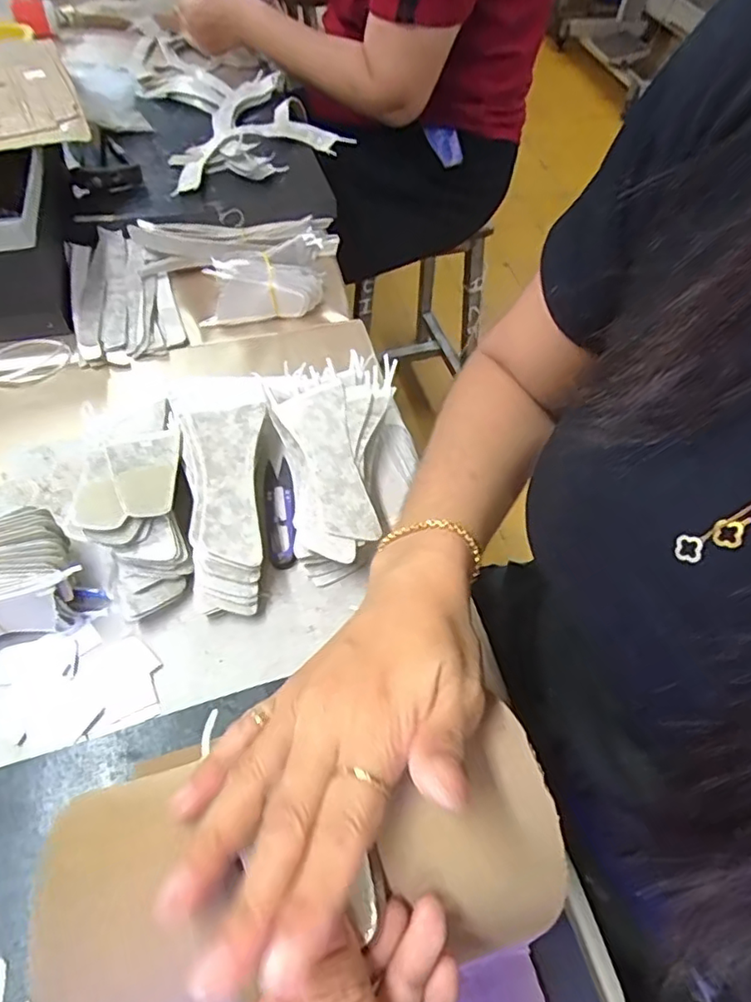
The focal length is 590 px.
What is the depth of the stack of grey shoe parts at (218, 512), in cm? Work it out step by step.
Edge pixels: (217, 377), (217, 613)
Actual size ~ 17.7 cm
Apparent size = 613 - 377 = 236 px
Depth = focal length * actual size / apparent size = 590 * 17.7 / 236 = 44.2 cm
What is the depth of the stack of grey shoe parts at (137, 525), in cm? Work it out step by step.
Edge pixels: (119, 433), (136, 621)
Actual size ~ 13.5 cm
Apparent size = sqrt((136 - 119)**2 + (621 - 433)**2) = 189 px
Depth = focal length * actual size / apparent size = 590 * 13.5 / 189 = 42.1 cm
